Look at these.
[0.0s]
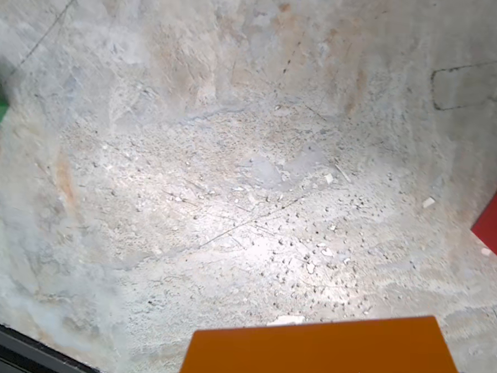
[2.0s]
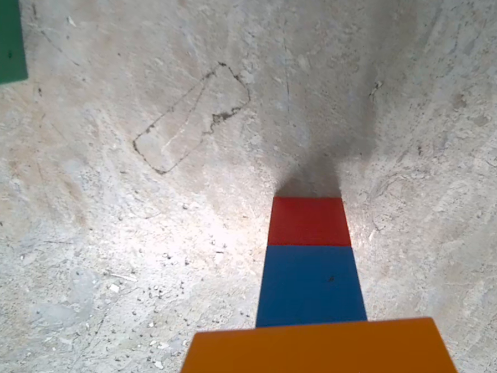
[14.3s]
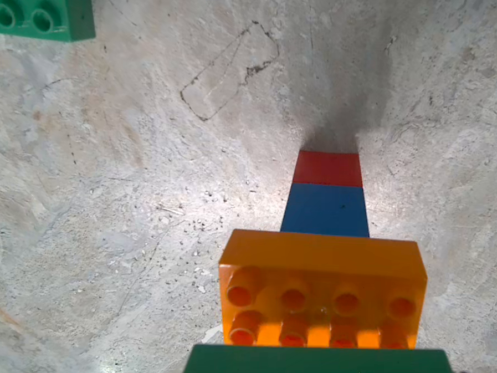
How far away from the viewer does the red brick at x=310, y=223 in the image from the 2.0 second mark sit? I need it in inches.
6.1
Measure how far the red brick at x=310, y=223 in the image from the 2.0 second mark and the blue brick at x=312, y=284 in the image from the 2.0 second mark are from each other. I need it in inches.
1.4
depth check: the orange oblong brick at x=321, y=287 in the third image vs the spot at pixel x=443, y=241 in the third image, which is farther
spot at pixel x=443, y=241 in the third image
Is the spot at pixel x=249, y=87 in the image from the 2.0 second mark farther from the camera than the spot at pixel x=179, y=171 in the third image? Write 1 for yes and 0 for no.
0
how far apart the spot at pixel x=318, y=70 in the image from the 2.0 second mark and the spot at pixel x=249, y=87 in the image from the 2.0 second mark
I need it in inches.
1.2
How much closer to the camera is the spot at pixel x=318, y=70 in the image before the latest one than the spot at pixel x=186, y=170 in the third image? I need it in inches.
2.5
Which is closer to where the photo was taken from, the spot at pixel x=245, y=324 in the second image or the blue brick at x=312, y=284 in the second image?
blue brick at x=312, y=284 in the second image
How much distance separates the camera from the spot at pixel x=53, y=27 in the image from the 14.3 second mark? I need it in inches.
6.9
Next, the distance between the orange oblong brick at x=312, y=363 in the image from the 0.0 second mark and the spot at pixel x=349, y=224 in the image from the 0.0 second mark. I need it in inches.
4.8
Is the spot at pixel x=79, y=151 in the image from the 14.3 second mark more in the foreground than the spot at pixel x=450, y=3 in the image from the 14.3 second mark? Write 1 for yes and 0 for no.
0
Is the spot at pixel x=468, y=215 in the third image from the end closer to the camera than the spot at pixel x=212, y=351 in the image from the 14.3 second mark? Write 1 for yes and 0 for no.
0
